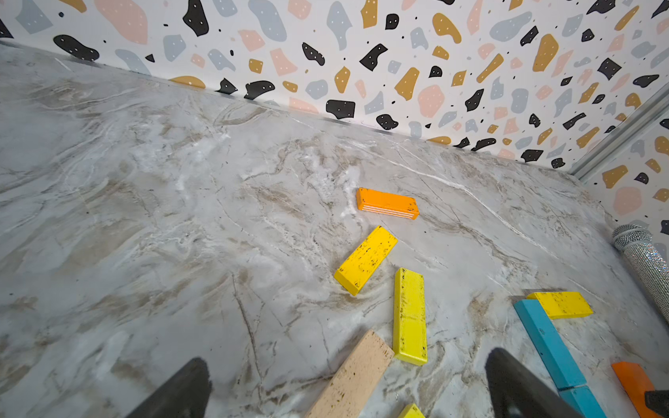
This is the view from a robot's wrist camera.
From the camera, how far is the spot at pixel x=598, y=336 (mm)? 338 millimeters
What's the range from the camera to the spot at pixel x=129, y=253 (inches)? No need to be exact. 9 inches
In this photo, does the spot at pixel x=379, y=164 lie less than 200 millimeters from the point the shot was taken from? no
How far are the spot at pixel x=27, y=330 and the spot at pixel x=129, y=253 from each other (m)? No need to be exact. 0.07 meters
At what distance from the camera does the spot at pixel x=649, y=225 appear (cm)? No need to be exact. 57 centimeters
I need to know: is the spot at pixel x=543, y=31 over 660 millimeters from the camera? no
